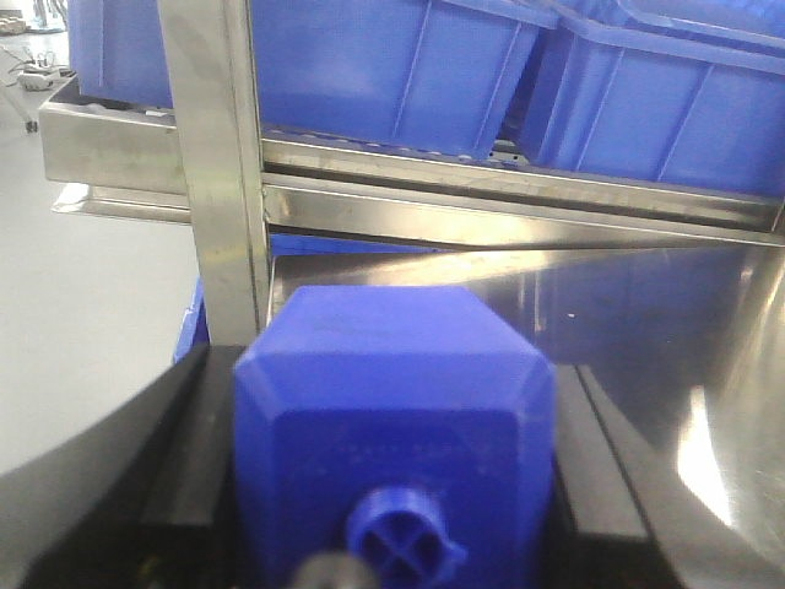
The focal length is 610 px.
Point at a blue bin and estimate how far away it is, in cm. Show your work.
Position in the image: (631, 103)
Edge pixels: (647, 179), (666, 36)
Apparent span = sqrt((666 - 647)^2 + (179 - 36)^2) = 144 px
Physical span ≈ 14.9 cm
Depth = focal length * physical span / apparent span = 610 * 14.9 / 144 = 63.1 cm
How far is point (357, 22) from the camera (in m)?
0.58
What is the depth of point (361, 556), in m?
0.07
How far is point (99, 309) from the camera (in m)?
1.63
